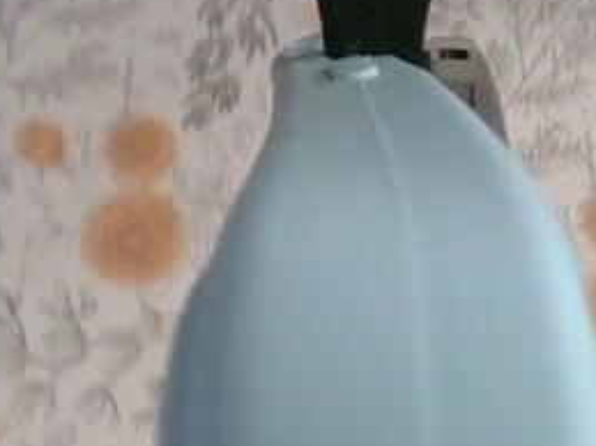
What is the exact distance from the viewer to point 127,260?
1.299 feet

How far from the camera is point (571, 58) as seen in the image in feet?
1.503

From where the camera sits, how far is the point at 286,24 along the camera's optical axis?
0.449 metres

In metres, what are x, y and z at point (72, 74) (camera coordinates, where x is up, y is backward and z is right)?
(0.062, -0.428, -0.093)

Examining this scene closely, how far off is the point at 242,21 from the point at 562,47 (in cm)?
14.9

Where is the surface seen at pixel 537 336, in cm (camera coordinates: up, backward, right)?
(-0.7, -6.0, 1.5)

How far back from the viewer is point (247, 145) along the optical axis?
42.2 centimetres

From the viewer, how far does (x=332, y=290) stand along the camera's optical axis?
6.1 centimetres

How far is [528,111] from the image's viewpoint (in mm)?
443

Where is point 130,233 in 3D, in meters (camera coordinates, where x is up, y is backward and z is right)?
(-0.004, -0.401, -0.065)

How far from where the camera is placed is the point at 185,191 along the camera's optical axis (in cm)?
41.1

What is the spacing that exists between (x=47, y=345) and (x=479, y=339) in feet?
1.112

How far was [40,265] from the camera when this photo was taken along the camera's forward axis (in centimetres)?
39.2

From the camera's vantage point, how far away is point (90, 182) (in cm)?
40.8
